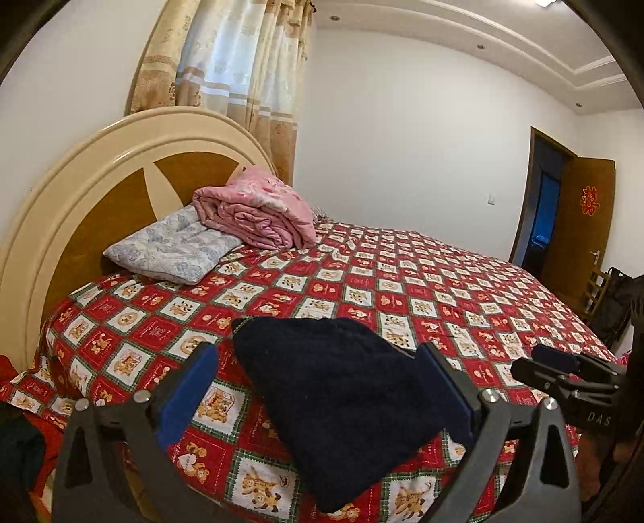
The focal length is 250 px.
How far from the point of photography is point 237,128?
1.037m

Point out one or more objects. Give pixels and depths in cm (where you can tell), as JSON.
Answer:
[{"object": "grey-white pillow", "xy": [173, 250], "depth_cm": 64.8}, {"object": "door", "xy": [580, 229]}, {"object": "red patterned bedspread", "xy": [403, 290], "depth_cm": 73.2}, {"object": "round headboard", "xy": [81, 193]}, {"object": "folded pink blanket", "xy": [258, 213], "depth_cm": 89.3}, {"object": "dark navy folded garment", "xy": [342, 398], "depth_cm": 27.9}]

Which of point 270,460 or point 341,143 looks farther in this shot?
point 341,143

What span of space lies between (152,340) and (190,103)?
0.902 meters

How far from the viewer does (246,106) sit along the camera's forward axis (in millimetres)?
1085

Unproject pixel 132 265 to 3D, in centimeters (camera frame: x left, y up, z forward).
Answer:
(49.9, 2.5, 54.0)

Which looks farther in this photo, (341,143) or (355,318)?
(341,143)

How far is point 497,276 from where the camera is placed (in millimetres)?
1042

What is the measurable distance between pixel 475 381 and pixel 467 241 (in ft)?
7.574

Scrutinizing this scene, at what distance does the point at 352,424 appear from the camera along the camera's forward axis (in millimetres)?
252

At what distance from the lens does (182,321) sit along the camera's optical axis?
45.3 centimetres

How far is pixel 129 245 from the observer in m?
0.564

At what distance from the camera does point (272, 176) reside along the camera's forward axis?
1209mm

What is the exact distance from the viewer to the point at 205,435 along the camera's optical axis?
0.257 m

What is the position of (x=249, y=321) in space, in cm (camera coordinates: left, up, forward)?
(10.8, -7.9, 39.6)

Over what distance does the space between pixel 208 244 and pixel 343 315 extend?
0.501 metres

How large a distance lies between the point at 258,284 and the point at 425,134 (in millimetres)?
2226

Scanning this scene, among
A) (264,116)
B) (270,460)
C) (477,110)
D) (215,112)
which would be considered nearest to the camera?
(270,460)
